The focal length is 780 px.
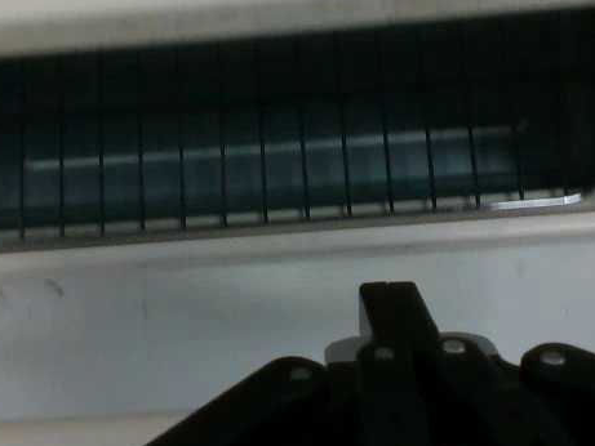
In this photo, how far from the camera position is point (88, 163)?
49.7 centimetres

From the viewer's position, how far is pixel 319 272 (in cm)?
48.8

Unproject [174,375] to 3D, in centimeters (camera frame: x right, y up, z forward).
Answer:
(-7.6, -9.5, 48.1)

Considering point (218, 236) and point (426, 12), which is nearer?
point (426, 12)

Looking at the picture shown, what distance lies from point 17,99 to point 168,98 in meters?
0.097

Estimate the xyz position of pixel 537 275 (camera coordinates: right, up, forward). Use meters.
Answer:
(0.144, -0.032, 0.476)

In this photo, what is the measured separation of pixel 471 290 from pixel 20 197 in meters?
0.289

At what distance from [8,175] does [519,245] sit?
32.3 cm

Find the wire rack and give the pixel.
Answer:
[247,186]

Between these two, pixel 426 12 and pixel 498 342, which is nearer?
pixel 426 12

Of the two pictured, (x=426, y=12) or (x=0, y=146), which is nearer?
(x=426, y=12)

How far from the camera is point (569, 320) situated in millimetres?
468

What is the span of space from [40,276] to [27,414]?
88 mm

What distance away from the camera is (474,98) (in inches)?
19.10

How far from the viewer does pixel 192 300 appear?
492 mm

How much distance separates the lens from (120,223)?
0.489 meters

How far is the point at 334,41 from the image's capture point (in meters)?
0.496

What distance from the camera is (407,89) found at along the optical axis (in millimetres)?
490
